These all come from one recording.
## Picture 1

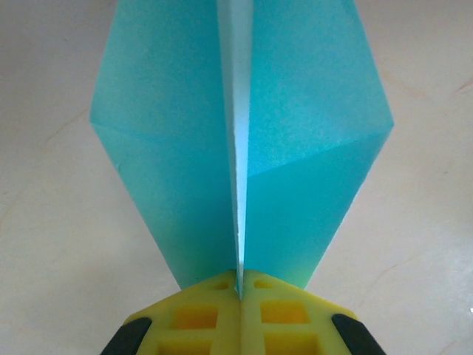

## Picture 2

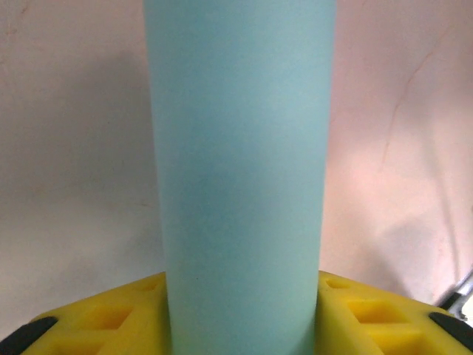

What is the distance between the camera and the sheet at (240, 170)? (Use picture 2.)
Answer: ~5.4 centimeters.
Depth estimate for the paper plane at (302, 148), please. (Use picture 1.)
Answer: ~11.7 centimeters.
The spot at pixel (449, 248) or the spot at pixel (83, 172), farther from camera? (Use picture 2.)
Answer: The spot at pixel (449, 248).
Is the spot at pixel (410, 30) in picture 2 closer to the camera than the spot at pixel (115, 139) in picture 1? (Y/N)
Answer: N.
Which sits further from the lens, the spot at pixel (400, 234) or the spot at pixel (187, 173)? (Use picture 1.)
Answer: The spot at pixel (400, 234).
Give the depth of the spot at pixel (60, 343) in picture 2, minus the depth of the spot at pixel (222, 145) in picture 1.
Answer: -4.2 centimeters.
